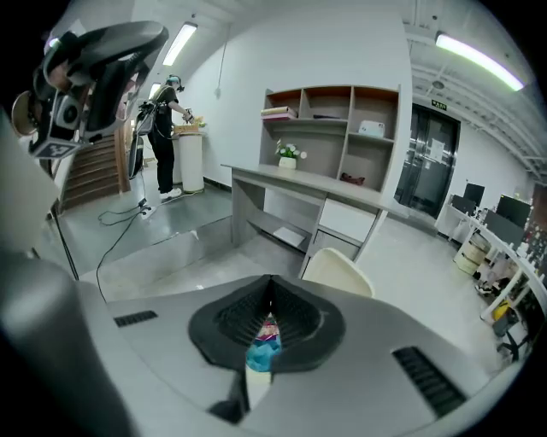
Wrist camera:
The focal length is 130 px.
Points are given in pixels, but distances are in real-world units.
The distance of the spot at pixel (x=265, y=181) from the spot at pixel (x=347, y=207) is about 41 cm.
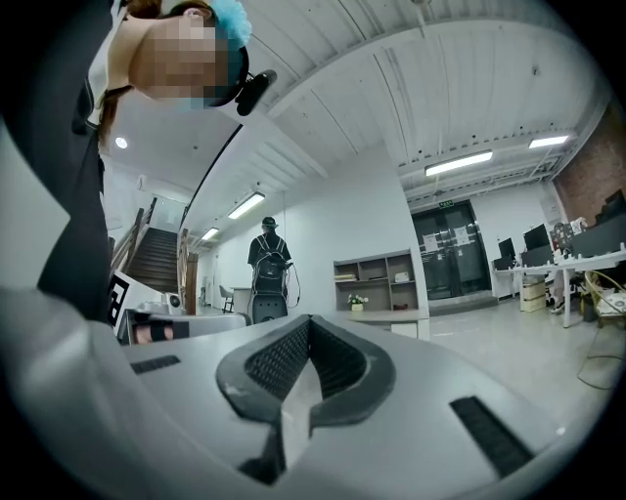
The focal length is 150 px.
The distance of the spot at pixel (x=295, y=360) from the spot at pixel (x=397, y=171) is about 299 cm.
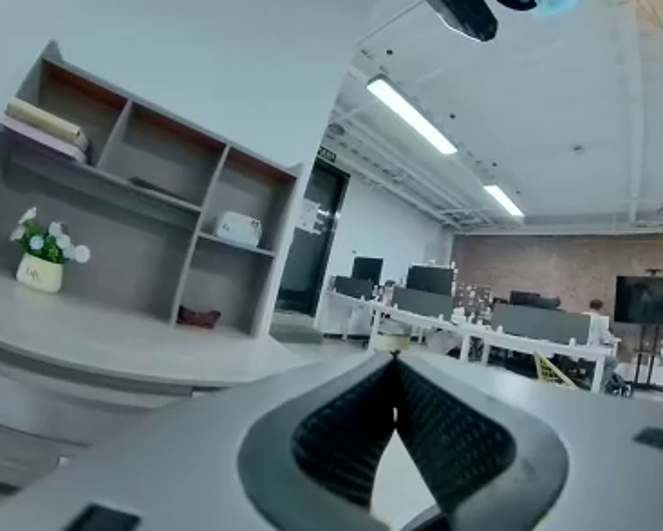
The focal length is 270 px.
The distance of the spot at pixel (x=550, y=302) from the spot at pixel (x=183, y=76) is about 347 cm.
